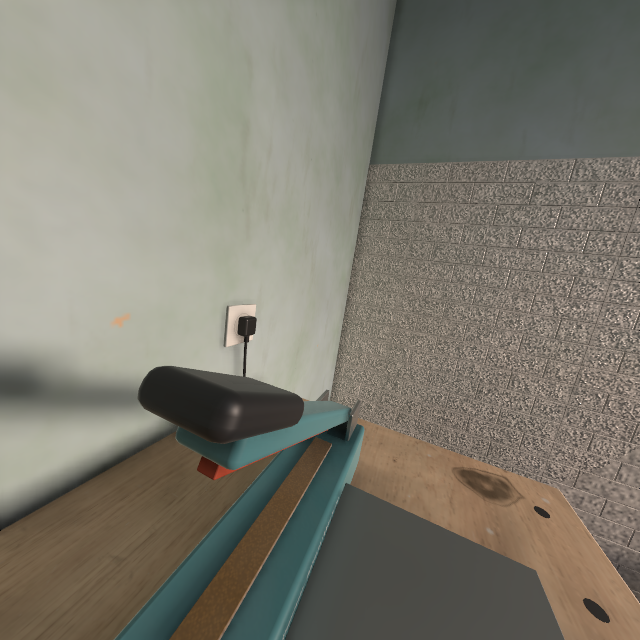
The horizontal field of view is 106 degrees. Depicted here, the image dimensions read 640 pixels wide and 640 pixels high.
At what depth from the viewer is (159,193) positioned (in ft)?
1.035

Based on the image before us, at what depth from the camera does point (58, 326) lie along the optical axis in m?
0.252

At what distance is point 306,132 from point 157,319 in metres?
0.567

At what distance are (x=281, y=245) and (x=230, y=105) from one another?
269mm

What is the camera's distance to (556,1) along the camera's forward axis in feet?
2.759

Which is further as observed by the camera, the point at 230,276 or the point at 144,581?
the point at 230,276

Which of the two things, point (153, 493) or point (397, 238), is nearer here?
point (153, 493)

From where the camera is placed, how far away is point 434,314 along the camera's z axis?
108.7 cm

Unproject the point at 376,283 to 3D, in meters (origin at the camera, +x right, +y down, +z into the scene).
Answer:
(0.274, -0.177, 1.170)

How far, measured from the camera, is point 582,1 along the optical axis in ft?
2.682

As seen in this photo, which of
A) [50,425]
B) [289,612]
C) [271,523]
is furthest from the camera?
[50,425]

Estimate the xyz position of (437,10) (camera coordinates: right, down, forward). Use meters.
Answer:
(0.474, -1.248, 0.971)

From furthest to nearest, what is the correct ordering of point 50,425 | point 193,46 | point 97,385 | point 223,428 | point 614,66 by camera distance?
point 614,66 → point 193,46 → point 97,385 → point 50,425 → point 223,428

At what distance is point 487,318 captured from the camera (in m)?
1.012

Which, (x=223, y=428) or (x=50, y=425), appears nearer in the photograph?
(x=223, y=428)

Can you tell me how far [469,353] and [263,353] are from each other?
907 millimetres

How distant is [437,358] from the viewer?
3.613ft

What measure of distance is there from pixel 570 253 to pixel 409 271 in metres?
0.560

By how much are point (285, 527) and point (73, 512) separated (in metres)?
0.250

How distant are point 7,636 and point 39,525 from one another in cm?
9.4

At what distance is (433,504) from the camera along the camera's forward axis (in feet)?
1.124

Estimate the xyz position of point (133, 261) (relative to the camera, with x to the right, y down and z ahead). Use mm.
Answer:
(-235, -74, 304)

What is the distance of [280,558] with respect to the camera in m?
0.184
